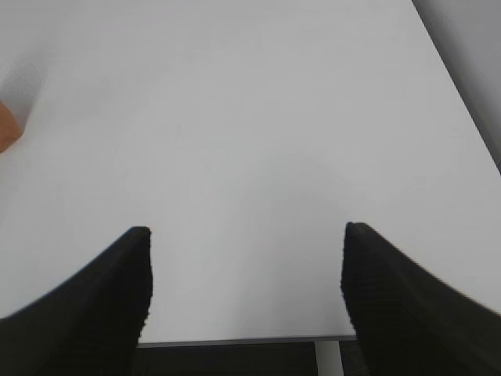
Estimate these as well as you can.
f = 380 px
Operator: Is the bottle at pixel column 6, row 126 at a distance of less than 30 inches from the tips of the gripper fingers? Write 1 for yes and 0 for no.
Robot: 1
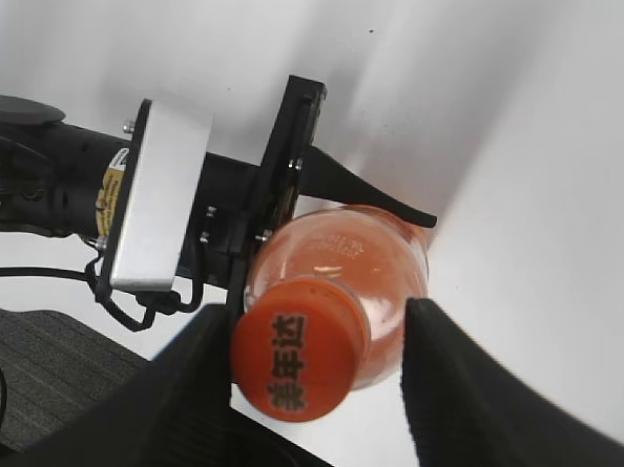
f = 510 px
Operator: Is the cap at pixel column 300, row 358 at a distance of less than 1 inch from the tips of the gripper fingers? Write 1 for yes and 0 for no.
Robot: 1
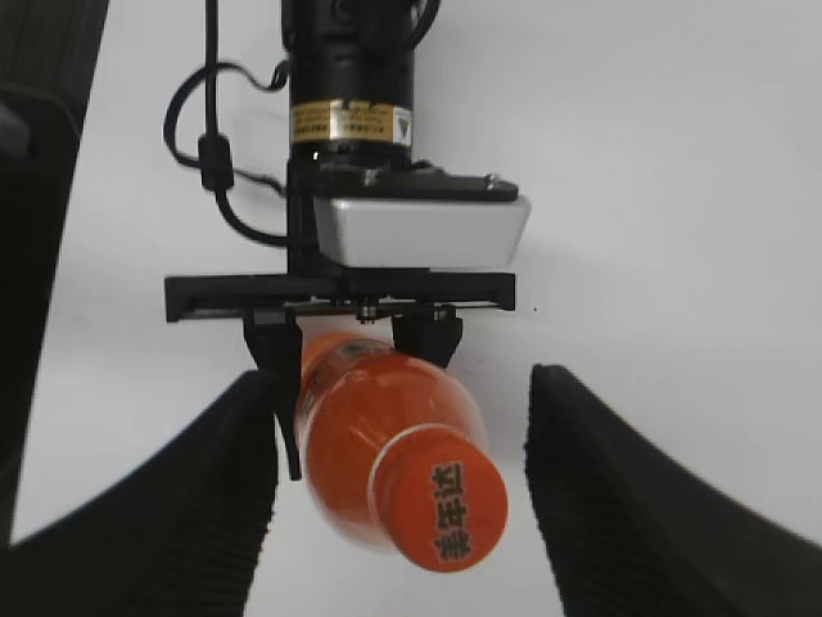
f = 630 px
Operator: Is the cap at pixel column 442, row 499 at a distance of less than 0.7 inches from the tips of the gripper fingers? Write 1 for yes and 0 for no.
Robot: 0
